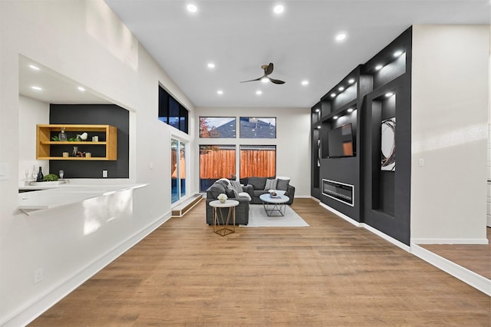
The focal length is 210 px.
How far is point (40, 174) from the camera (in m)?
3.262
